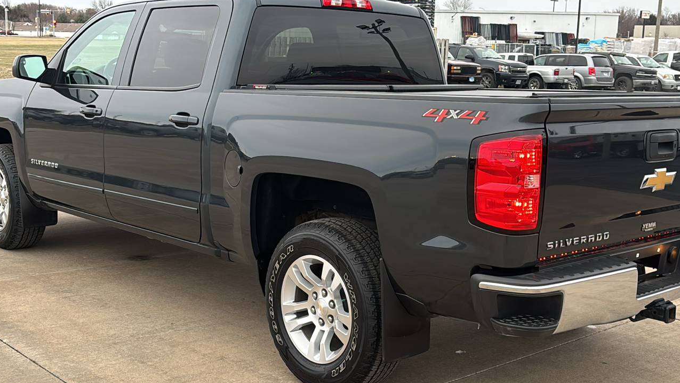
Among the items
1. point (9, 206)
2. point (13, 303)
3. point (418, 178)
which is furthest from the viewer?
point (9, 206)

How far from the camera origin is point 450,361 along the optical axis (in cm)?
423

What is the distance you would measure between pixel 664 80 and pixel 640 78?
0.99 meters

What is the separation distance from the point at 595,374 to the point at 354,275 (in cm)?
151

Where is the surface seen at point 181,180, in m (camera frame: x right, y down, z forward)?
(-0.90, -0.06, 4.48)

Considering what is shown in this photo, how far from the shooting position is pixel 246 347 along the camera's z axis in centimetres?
435

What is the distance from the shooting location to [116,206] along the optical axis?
16.6 feet

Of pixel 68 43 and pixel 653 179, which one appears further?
pixel 68 43

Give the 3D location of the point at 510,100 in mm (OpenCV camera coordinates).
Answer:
(648, -345, 2992)

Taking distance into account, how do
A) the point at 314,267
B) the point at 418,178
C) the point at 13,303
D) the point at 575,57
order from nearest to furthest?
the point at 418,178
the point at 314,267
the point at 13,303
the point at 575,57

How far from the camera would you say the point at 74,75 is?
5560mm

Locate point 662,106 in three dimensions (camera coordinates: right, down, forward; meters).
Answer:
(1.42, -0.37, 3.45)

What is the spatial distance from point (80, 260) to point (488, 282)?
4.07m

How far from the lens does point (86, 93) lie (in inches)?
207

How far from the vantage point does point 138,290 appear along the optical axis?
17.7ft

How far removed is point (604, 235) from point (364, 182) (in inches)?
41.3

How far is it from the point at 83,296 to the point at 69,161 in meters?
0.93

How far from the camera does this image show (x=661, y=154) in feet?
11.4

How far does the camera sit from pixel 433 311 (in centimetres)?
336

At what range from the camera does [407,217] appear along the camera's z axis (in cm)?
331

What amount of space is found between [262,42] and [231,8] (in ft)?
0.87

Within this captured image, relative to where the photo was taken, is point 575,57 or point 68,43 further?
point 575,57

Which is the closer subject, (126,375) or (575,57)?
(126,375)
